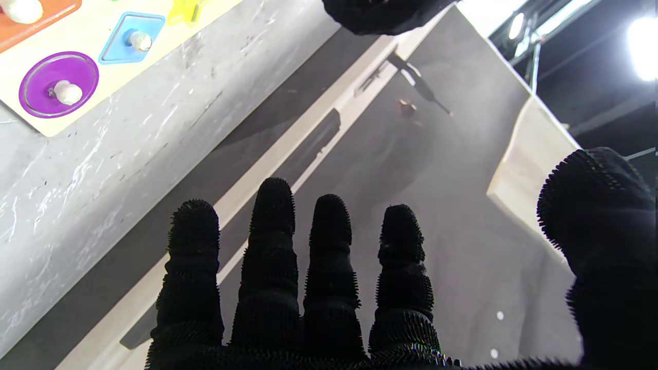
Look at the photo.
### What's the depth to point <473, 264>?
28.5 inches.

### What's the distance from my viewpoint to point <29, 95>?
6.4 inches.

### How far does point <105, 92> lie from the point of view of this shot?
8.3 inches.

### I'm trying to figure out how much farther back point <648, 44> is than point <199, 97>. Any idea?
81.2 inches.

